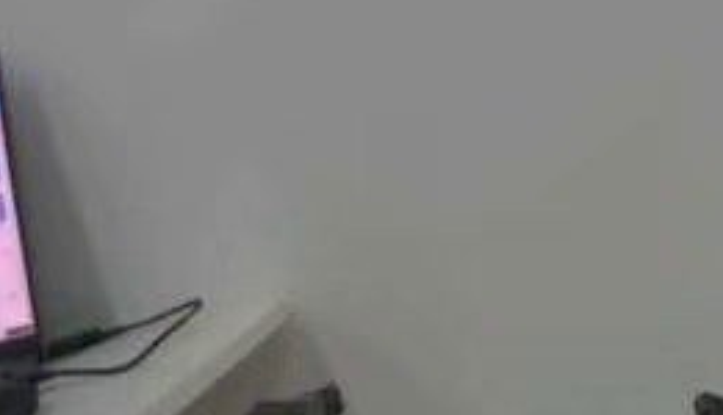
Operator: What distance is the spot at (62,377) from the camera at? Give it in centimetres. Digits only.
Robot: 69.2
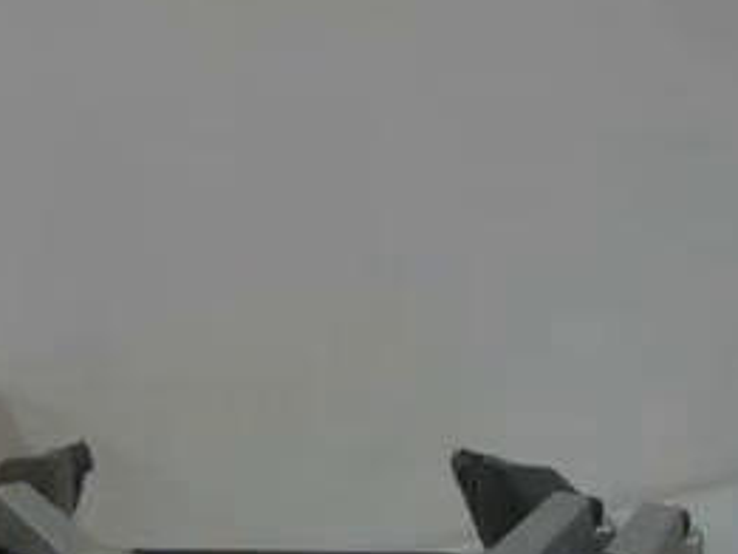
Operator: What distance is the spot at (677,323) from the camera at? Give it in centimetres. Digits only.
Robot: 66.2
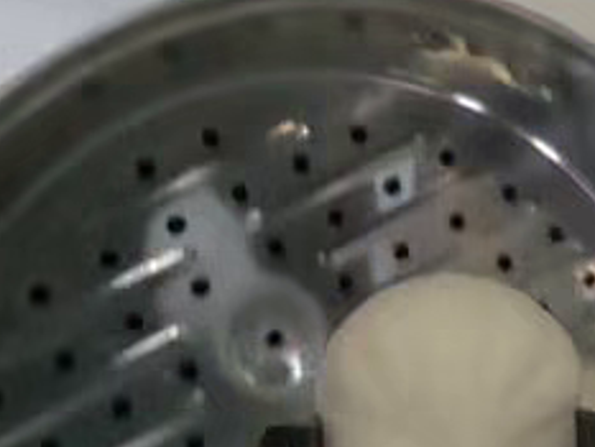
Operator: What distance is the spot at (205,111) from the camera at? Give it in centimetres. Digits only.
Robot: 31.0
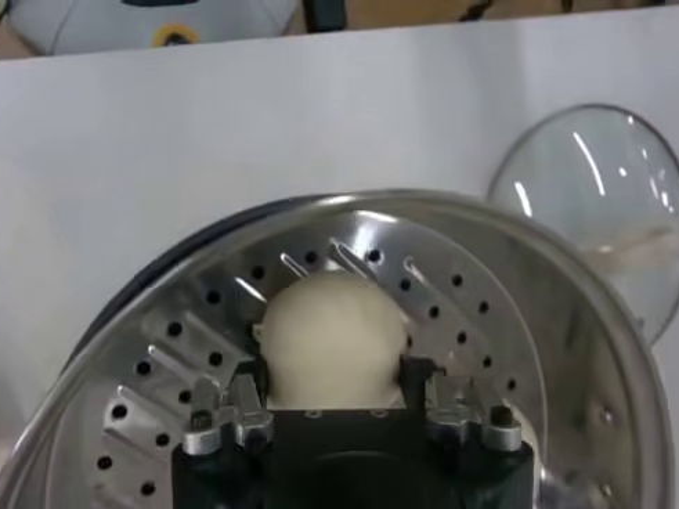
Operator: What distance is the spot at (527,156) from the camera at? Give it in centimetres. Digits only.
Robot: 46.7
